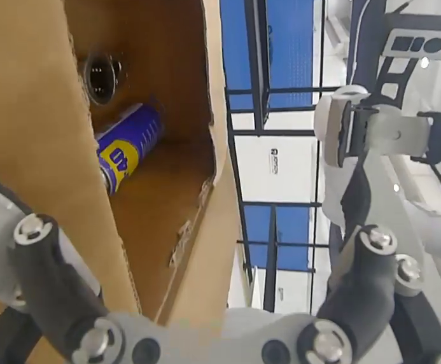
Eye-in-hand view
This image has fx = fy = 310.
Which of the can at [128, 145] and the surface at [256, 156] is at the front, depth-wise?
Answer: The can at [128, 145] is closest.
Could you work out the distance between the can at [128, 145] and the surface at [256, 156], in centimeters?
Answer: ~342.9 centimeters
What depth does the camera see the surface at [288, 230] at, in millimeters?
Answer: Roughly 4019 millimeters.
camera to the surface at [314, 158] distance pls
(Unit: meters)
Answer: It's about 3.607 meters away.
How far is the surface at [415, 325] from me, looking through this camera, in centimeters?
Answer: About 7.9 centimeters.
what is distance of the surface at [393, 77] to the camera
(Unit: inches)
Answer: 13.2 inches.
